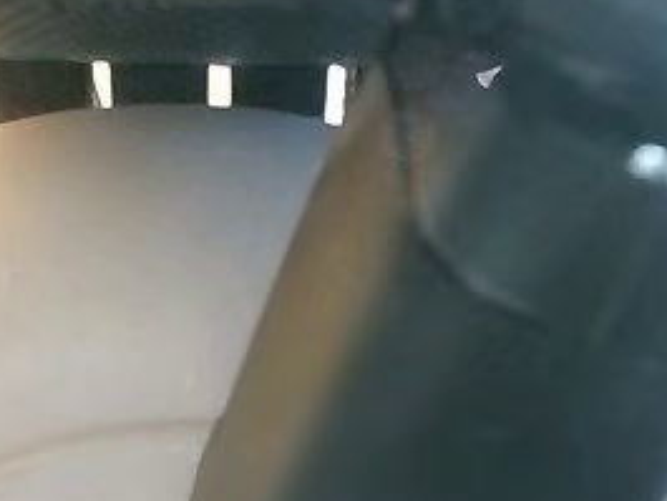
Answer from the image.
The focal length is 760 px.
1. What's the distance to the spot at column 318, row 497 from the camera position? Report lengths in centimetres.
Maybe 6.3 cm.
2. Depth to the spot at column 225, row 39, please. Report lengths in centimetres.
Estimated at 7.4 cm.
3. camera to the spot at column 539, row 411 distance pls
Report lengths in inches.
It's about 2.3 in away.
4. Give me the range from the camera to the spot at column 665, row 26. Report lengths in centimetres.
Roughly 5.6 cm.
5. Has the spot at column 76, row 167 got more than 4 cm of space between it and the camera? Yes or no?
yes
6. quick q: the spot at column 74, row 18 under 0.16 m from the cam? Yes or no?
yes
